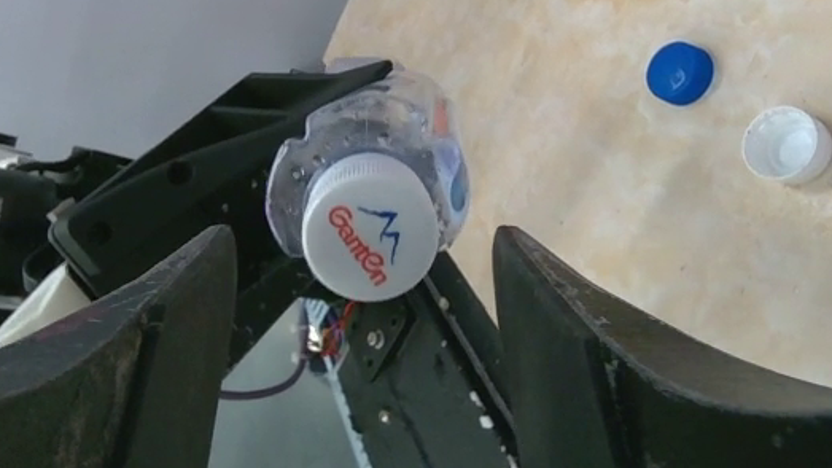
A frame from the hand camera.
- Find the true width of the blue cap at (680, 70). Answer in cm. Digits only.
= 3.0
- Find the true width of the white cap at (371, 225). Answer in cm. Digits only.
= 3.2
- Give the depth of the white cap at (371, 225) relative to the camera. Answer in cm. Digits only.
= 15.8
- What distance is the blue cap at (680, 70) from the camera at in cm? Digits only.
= 33.1
